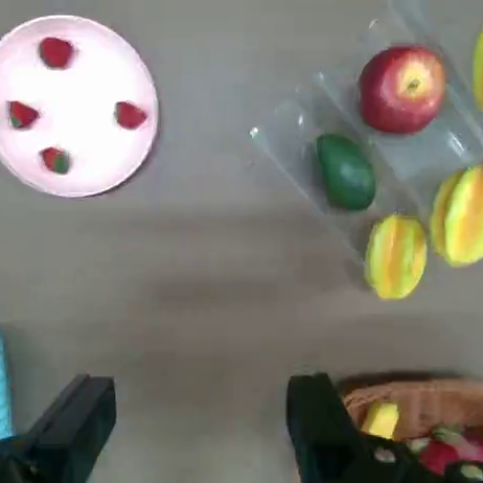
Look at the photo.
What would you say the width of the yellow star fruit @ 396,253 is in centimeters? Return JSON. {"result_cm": 7.1}
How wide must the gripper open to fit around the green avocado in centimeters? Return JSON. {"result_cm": 5.5}
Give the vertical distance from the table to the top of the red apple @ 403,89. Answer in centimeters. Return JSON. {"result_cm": 16.3}
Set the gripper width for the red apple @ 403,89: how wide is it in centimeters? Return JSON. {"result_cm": 7.3}
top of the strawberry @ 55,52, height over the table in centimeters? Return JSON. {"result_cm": 2.6}
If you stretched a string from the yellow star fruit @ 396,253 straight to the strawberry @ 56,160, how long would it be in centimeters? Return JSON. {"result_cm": 41.7}
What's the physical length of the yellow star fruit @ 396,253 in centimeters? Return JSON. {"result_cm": 10.0}
